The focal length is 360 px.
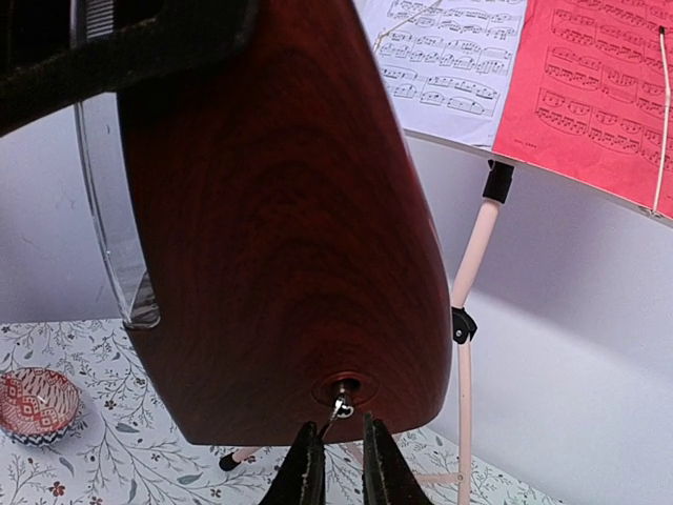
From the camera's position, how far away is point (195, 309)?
82 millimetres

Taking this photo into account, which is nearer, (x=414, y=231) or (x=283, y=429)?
(x=414, y=231)

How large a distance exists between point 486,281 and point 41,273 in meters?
0.807

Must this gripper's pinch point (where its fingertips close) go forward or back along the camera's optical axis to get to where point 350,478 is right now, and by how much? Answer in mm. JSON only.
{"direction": "back", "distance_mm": 29}

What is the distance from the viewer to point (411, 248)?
0.254 ft

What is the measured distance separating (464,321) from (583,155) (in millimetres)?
192

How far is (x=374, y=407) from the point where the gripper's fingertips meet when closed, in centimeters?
1.7

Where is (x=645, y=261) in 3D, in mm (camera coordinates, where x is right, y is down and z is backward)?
(474, 17, -412)

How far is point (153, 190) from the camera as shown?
0.066m

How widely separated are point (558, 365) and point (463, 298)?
30.5 cm

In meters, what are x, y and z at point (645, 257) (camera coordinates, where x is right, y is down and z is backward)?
(0.474, 0.011, -0.412)

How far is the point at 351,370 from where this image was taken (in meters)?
0.096

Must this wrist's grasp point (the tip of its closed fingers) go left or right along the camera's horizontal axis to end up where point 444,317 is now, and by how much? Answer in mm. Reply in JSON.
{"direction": "right", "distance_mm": 27}

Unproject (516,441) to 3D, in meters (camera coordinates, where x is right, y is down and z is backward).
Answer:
(0.313, 0.333, -0.512)

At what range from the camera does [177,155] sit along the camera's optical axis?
0.063m

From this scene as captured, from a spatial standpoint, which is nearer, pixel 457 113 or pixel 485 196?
pixel 457 113

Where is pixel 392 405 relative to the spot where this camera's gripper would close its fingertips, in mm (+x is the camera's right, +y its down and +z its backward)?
(16, -3, -13)

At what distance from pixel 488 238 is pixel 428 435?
423 mm

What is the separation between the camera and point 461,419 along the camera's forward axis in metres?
0.317

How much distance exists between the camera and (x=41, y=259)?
0.506 metres

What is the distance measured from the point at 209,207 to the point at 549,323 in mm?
581

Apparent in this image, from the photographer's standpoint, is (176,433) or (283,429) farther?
(176,433)

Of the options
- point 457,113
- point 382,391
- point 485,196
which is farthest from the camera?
point 485,196

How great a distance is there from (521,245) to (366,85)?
55.9 cm

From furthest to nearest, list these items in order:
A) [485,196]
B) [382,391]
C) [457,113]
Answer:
[485,196]
[457,113]
[382,391]

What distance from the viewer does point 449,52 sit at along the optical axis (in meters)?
0.311

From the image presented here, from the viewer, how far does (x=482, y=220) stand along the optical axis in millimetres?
332
